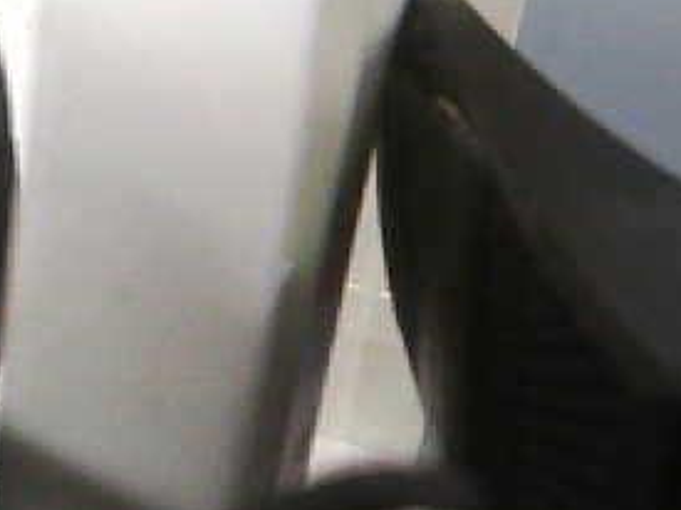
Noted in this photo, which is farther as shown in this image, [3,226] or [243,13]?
[3,226]

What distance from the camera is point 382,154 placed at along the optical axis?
121mm

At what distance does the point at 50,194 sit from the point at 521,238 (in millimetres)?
34

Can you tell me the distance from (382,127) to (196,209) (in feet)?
0.119

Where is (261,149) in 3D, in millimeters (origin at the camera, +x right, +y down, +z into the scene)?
(-5, -7, 85)

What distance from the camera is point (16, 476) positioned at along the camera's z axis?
0.094m

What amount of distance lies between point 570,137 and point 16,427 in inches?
1.77

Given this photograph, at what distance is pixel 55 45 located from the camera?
0.274 ft

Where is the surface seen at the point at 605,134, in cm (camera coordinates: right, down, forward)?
(2.0, -0.9, 9.2)

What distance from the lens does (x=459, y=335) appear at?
0.319ft

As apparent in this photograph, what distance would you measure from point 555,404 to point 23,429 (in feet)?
0.132

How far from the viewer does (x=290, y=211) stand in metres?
0.087

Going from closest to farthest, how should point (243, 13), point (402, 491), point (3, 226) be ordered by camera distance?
point (402, 491)
point (243, 13)
point (3, 226)

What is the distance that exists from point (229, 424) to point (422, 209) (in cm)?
2.7

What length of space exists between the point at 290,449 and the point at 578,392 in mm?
38

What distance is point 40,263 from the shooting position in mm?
89

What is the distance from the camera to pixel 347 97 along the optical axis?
0.316ft

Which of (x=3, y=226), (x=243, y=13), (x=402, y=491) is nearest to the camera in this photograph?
(x=402, y=491)

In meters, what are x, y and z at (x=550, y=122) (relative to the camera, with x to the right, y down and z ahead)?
(0.016, -0.010, 0.093)

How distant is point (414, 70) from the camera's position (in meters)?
0.108

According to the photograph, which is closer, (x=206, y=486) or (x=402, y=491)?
(x=402, y=491)

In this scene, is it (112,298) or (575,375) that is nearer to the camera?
(575,375)

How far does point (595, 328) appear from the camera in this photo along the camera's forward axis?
63 millimetres
